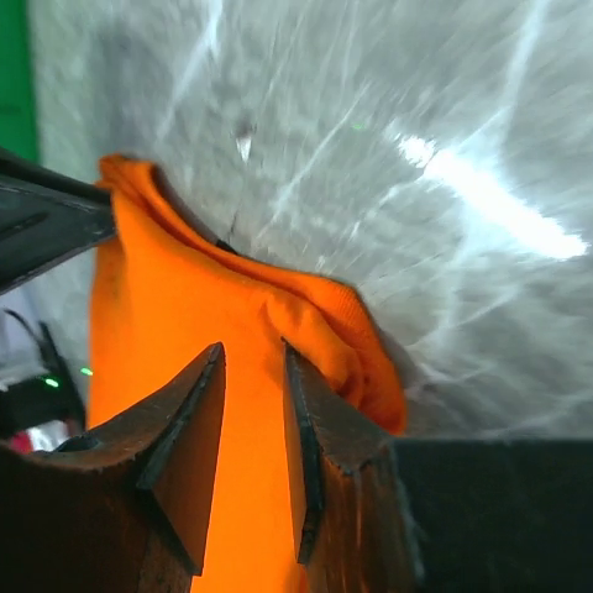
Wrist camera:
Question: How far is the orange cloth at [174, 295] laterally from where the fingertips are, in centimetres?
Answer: left by 3.5cm

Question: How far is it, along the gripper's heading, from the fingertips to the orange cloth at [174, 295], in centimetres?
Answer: approximately 4.8cm

